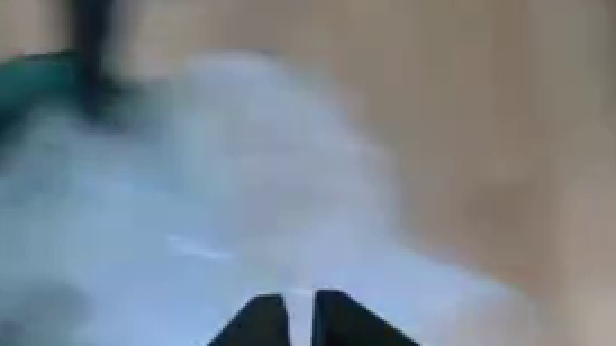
Operator: Would you say the spot at pixel (198, 124) or the spot at pixel (372, 333) is farther from the camera? Answer in a sentence.
Robot: As for the spot at pixel (198, 124) and the spot at pixel (372, 333), the farther away is the spot at pixel (198, 124).
Operator: Depth order question: does the spot at pixel (100, 59) come after the spot at pixel (300, 108) going away from the camera? (yes/no)
Robot: no
Operator: Tell me how far into the scene the spot at pixel (385, 59) sits, measured from the camera. Answer in a sentence.
Robot: The distance from the camera to the spot at pixel (385, 59) is 31.1 cm.
Operator: what is distance of the spot at pixel (399, 234) to the camera
Answer in a sentence.
Robot: In this image, the depth of the spot at pixel (399, 234) is roughly 30.8 cm.
Operator: Tell me the distance between the spot at pixel (300, 108) and the spot at pixel (399, 234). Answer in a sentence.
Robot: The segment joining the spot at pixel (300, 108) and the spot at pixel (399, 234) has a length of 6.7 cm.
Operator: Estimate how far from the lens the spot at pixel (252, 259) is. Answer in a sentence.
Robot: The camera is separated from the spot at pixel (252, 259) by 28.6 cm.
